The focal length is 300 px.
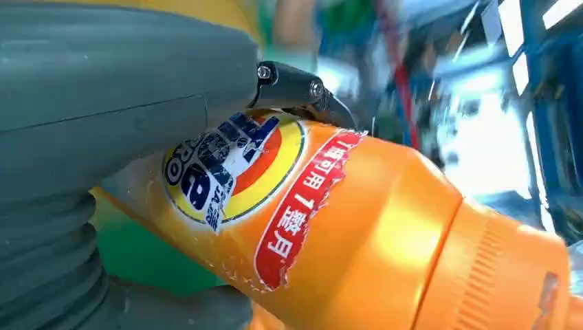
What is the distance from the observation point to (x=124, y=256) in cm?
30.5

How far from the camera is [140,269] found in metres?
0.315
